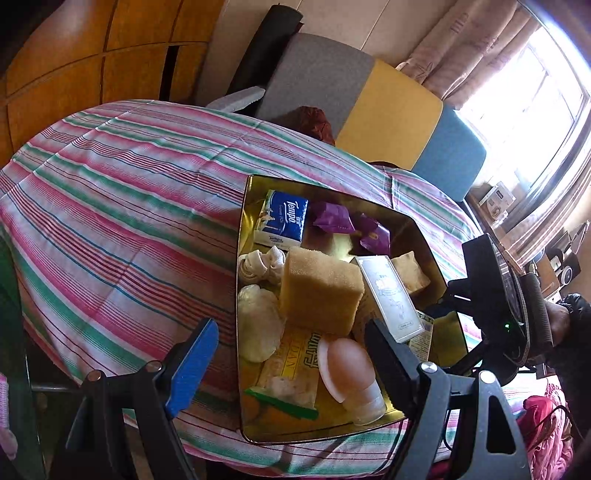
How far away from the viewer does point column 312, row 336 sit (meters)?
0.187 m
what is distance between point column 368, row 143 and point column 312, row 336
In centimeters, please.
95.1 cm
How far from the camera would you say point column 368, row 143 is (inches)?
34.3 in
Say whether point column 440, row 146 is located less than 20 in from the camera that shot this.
No
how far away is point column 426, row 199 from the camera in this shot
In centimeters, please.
51.2 cm
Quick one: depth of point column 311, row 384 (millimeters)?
164 mm
